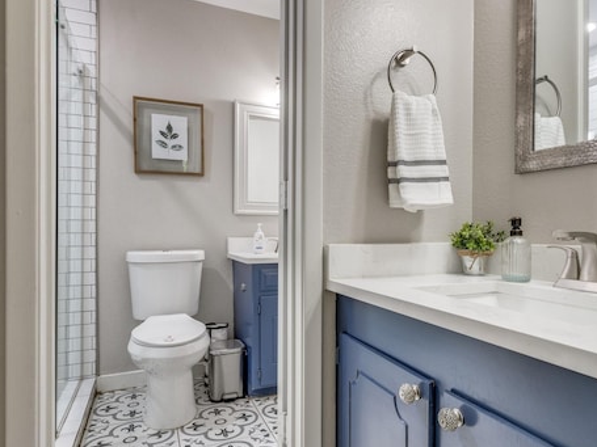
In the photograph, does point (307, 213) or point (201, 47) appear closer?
point (307, 213)

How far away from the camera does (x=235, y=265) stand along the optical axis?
8.27 feet

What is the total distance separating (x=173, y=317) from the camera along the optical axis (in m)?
2.15

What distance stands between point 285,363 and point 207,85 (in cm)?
196

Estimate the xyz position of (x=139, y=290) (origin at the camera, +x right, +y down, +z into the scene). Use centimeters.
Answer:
(-89, 38, 225)

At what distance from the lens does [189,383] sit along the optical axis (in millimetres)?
1970

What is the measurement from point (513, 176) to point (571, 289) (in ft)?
1.45

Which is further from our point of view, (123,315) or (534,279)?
(123,315)

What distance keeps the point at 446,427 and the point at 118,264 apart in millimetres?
2174

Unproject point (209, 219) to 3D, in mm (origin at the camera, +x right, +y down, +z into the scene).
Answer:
(-565, -21, 2547)

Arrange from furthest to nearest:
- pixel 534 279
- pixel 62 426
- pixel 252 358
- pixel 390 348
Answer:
pixel 252 358
pixel 62 426
pixel 534 279
pixel 390 348

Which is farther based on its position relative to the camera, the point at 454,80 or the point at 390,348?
the point at 454,80

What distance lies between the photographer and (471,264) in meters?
1.23

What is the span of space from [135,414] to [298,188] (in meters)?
1.66

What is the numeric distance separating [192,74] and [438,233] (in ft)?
6.47

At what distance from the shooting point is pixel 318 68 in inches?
45.0

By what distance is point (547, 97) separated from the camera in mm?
1145

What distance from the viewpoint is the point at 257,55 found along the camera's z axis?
8.85 ft

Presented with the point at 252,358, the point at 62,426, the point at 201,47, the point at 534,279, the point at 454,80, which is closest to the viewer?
the point at 534,279

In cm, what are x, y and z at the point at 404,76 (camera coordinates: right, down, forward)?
(35, -48, 126)

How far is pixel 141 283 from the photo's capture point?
2251 mm

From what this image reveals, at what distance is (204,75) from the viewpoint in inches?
102

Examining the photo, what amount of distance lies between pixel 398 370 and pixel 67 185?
1914mm
